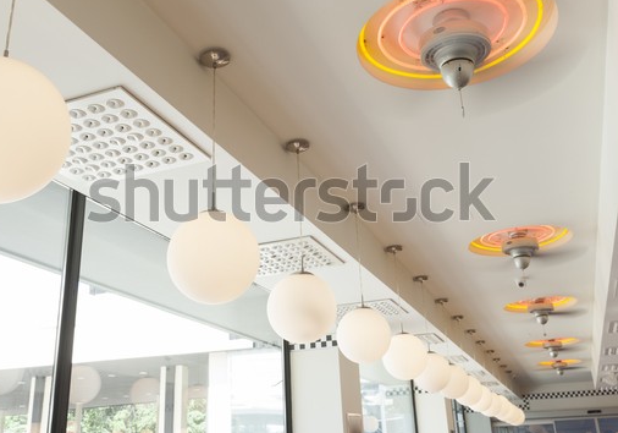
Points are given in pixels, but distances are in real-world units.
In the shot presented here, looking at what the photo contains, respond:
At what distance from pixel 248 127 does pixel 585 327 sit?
611 cm

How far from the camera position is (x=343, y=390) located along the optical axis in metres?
4.69

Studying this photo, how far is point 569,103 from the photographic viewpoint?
2487mm

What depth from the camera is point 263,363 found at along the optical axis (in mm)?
4516

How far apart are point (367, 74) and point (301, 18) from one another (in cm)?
41

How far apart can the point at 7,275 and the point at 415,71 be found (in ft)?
5.46

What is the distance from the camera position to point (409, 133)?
8.86 feet

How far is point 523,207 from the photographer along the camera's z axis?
3588 millimetres

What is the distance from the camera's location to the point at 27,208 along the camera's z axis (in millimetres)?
2361

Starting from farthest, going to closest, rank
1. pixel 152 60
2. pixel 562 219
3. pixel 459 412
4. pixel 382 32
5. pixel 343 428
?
1. pixel 459 412
2. pixel 343 428
3. pixel 562 219
4. pixel 382 32
5. pixel 152 60

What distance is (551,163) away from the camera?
3018mm

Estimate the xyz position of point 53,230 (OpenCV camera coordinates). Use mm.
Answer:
(-1026, 56, 2464)

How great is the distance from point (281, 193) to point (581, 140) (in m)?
1.36

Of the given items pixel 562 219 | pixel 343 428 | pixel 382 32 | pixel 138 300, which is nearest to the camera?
pixel 382 32

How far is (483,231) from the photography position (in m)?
3.95

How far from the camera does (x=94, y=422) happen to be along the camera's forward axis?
8.24 ft

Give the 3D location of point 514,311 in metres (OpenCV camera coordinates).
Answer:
(2.02, 0.93, 6.19)

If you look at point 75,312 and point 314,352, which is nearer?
point 75,312

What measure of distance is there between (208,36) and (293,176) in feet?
3.03

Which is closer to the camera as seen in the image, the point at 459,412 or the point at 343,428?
the point at 343,428

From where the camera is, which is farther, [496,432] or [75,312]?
[496,432]

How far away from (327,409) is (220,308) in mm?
1306

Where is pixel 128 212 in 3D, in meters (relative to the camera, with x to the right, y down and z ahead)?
(-0.75, -0.02, 2.58)
